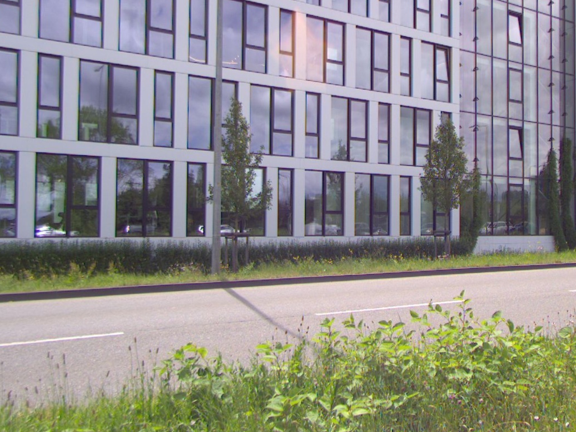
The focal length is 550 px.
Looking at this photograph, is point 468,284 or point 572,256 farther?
point 572,256

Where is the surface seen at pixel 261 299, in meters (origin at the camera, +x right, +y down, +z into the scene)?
(-0.41, 1.34, 9.31)

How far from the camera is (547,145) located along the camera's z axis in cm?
3427

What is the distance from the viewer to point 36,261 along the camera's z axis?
20.0 metres

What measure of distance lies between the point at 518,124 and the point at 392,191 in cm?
1184

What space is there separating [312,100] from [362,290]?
1685 cm

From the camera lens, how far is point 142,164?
22.6m

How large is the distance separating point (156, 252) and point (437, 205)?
11.7m

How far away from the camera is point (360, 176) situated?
28180 millimetres

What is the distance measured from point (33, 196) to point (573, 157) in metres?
32.0

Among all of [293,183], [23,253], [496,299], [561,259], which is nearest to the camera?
[496,299]

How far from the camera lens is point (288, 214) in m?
25.4

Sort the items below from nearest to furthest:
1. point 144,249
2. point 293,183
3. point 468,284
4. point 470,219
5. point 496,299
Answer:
point 496,299, point 468,284, point 144,249, point 293,183, point 470,219

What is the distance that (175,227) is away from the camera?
23071 millimetres

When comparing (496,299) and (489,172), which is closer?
(496,299)

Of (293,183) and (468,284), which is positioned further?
(293,183)

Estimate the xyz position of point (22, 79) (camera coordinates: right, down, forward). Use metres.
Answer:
(-9.40, -4.72, 20.92)

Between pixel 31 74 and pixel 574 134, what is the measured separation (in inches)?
1256

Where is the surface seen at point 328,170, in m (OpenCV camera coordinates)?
(2.45, -2.54, 31.77)

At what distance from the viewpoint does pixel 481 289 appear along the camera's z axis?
1007 centimetres

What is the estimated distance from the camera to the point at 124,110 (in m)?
22.4

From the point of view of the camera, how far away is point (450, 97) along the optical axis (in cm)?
2923

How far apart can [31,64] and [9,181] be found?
13.6 ft
